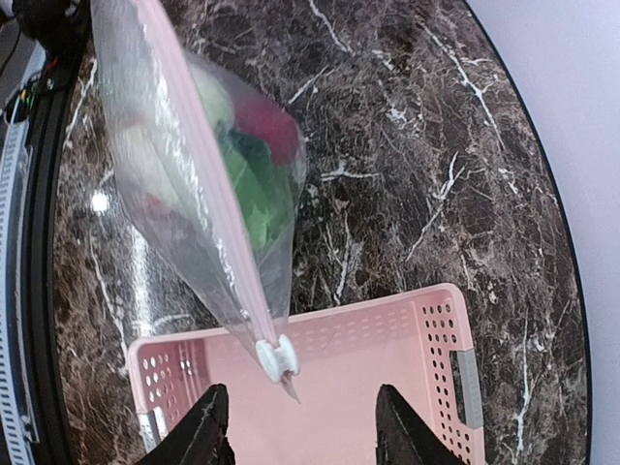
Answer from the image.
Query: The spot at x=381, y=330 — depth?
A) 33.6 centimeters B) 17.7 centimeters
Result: A
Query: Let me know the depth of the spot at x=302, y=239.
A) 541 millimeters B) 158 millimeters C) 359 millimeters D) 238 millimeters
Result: C
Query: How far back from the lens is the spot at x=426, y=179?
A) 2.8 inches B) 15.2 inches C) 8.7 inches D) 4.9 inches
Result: B
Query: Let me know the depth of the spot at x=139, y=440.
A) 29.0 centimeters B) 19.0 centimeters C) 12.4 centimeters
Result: A
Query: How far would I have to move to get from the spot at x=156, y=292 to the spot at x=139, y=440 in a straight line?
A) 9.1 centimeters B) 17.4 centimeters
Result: B
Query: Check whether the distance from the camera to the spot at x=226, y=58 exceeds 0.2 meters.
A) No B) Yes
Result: B
